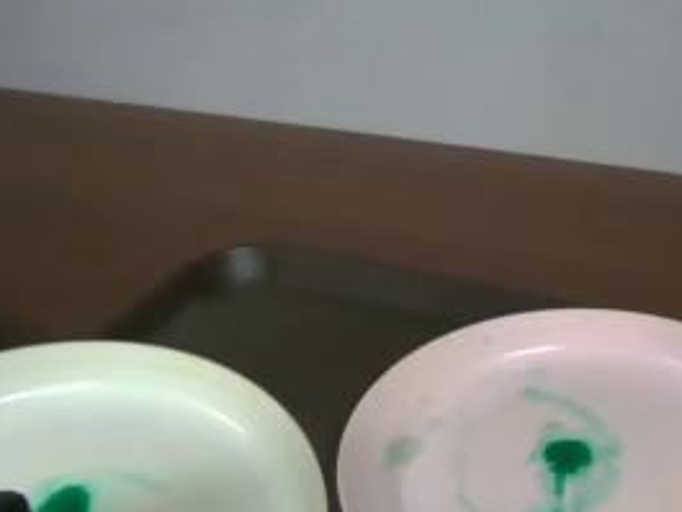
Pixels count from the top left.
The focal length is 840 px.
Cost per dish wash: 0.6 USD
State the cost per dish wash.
The cost per dish wash is 0.6 USD.

What's the depth to the spot at (34, 201)?
About 57.7 centimeters.

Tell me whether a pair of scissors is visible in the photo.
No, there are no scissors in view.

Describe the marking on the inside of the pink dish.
It has a dark green blotch with fainter green smears around it.

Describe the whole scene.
Two round, shallow dishes, one pale cream-green and one pale pink, sit at the bottom of the view, each with green marks inside. Behind them is a dark tray on a brown surface, with a plain grey area across the top.

Give me the range from the camera to the point at (286, 289).
About 47.1 centimeters.

